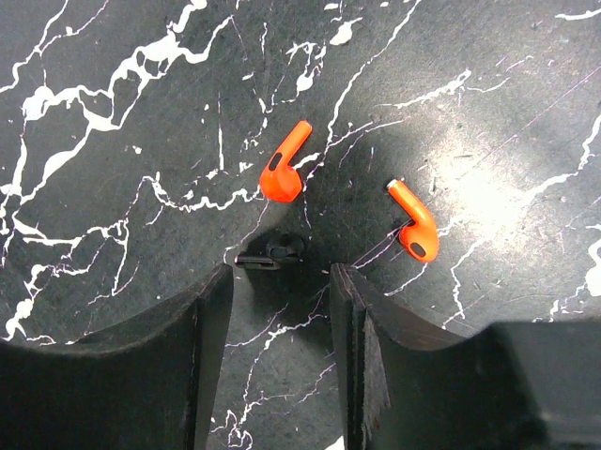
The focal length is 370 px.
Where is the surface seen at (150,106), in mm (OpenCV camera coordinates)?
(-66, -54, 162)

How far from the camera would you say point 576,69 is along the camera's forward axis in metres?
0.123

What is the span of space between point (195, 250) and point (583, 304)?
15.8 centimetres

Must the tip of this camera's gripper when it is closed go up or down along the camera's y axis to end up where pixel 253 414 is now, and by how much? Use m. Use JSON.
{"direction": "down", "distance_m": 0.074}

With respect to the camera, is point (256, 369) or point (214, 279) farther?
point (256, 369)

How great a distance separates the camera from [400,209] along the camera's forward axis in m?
0.145

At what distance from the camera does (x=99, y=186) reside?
0.176m

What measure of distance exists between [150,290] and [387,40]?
0.497ft

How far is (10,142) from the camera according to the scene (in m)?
0.183

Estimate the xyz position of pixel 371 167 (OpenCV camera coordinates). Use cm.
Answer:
(2.7, -2.4, 14.5)

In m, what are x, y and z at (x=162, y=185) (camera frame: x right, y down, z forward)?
(-0.063, -0.020, 0.167)

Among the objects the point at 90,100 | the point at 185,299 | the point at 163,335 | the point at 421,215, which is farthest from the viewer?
the point at 90,100

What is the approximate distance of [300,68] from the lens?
0.472 feet

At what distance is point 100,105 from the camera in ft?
0.549

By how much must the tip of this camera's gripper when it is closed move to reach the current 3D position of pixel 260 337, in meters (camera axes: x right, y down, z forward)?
(-0.011, 0.034, 0.021)

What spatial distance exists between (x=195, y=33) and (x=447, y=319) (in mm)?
156

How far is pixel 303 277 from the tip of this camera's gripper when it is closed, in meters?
0.015

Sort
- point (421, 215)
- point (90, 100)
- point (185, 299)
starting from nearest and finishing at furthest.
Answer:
point (185, 299) → point (421, 215) → point (90, 100)

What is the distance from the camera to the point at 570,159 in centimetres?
12.8

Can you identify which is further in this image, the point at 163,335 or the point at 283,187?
the point at 283,187

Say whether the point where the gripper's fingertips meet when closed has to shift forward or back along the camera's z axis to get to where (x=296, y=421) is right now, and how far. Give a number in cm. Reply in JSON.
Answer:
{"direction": "forward", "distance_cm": 2.5}

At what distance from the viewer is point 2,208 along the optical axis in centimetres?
19.2

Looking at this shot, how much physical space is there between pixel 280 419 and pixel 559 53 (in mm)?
187

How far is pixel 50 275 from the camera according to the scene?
0.634 feet

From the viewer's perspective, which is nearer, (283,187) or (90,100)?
(283,187)

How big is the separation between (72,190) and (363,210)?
141mm

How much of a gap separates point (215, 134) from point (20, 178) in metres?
0.111
